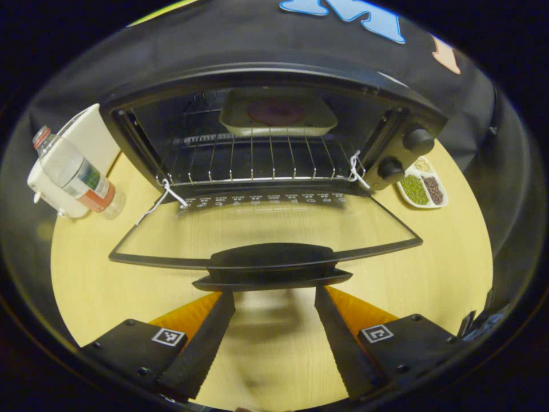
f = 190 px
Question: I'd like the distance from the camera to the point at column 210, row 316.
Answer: approximately 91 millimeters

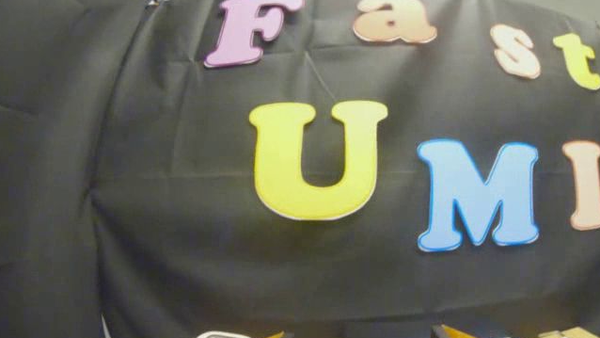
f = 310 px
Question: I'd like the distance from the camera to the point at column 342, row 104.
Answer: approximately 776 millimeters

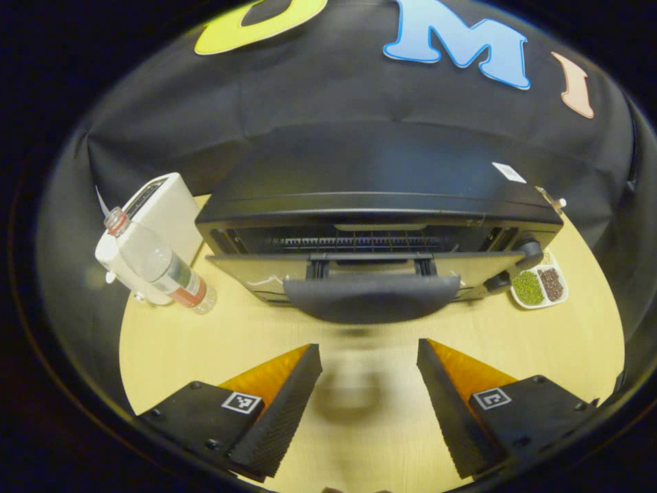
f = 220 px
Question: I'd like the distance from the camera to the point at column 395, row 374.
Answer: approximately 207 millimeters

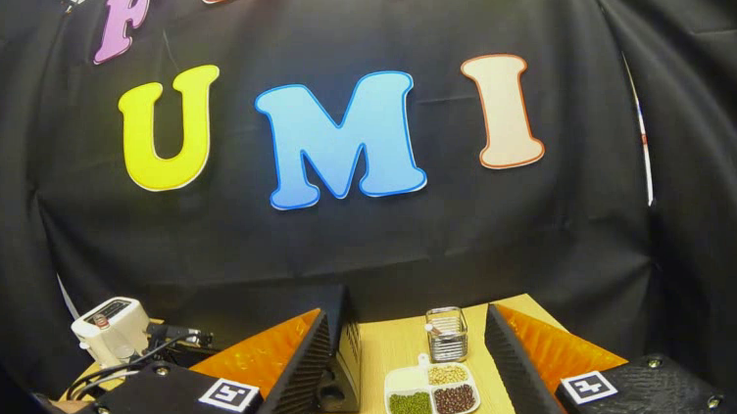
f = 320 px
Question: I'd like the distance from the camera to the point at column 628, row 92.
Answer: approximately 518 millimeters

